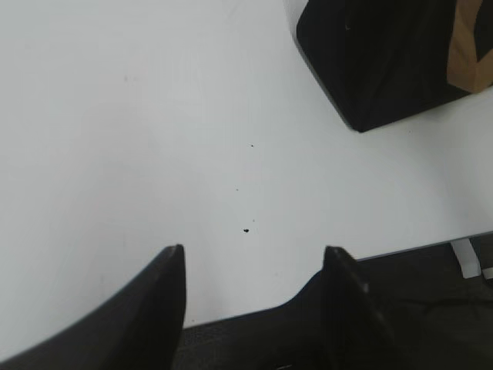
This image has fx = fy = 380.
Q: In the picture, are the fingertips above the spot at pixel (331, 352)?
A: Yes.
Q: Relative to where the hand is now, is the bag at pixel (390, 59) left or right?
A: Easy: right.
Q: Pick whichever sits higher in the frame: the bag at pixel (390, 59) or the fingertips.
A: In the frame, the bag at pixel (390, 59) appears higher than the fingertips.
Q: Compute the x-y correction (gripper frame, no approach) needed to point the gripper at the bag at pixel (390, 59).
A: You'd move 4.7in to the right and 1.9in up.
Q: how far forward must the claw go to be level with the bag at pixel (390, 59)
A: About 9.4in, forward only.
